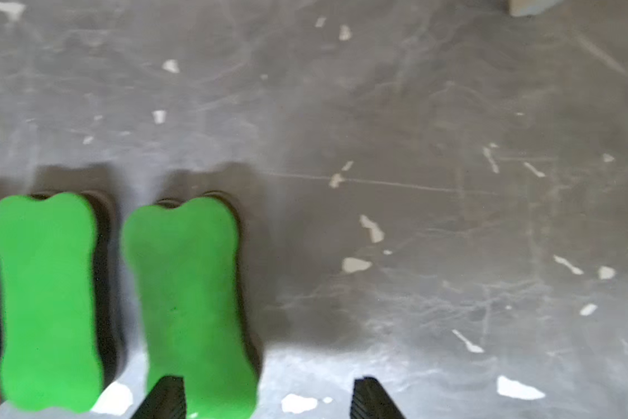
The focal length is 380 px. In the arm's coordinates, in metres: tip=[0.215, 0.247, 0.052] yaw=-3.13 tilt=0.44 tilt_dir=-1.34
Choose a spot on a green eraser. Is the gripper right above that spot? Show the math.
Green eraser: at (180, 244)
Where the gripper would land: (275, 322)
Error right in the image ≈ -0.031 m
Error up in the image ≈ 0.030 m
Image right, in the arm's axes = (cos(yaw), sin(yaw)) = (cos(-3.13), sin(-3.13)) = (-1.000, -0.012)
Image up, in the arm's axes = (-sin(yaw), cos(yaw)) = (0.012, -1.000)
Move = error right × image right + error up × image up = -0.031 × (-1.000, -0.012) + 0.030 × (0.012, -1.000) = (0.031, -0.030) m
New position = tip + move = (0.215, 0.247) + (0.031, -0.030) = (0.246, 0.217) m
Length of the move = √(0.031² + (-0.030)²) = 0.043 m
Lined up (within 0.02 m)? 0.043 ≥ 0.02, so no
